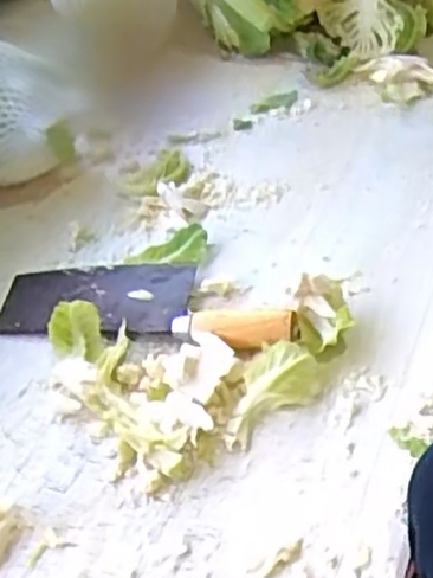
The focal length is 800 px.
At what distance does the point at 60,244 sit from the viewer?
2.572 feet

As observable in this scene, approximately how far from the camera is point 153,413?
0.61m

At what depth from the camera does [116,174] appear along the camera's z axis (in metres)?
0.85

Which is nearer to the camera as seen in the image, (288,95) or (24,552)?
(24,552)

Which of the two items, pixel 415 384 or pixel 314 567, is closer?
pixel 314 567

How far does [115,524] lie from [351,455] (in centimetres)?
17.7

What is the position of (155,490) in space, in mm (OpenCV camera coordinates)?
(-44, 146, 577)

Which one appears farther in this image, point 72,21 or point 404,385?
point 72,21

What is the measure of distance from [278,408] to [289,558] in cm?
12.8

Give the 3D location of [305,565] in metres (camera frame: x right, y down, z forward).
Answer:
(0.059, 0.184, 0.520)

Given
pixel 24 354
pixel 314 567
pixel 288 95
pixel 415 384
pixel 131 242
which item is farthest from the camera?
pixel 288 95

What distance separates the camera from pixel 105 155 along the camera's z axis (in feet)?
2.90

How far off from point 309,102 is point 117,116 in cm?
21.4

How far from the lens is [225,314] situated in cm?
64.4

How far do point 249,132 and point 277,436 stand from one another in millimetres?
401

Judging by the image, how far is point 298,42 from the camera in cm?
100.4

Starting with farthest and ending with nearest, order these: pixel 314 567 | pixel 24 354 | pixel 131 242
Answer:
pixel 131 242
pixel 24 354
pixel 314 567

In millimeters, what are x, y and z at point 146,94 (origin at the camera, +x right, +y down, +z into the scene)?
(-77, -216, 918)

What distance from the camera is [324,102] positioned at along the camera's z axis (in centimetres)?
90.5

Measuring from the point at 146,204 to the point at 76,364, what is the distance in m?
0.22

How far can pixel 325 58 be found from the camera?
0.95 metres

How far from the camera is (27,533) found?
0.57 meters

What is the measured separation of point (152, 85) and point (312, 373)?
1.431 feet
